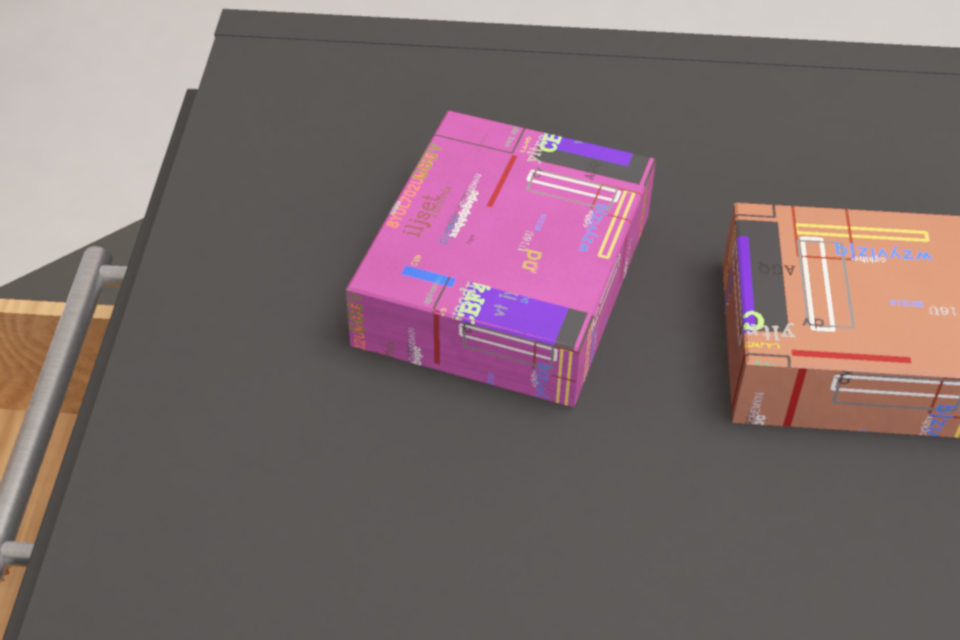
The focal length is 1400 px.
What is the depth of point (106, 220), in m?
1.977
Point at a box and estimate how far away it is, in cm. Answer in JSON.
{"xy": [503, 257], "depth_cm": 41.8}
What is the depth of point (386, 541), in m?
0.381
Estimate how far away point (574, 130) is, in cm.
49.9
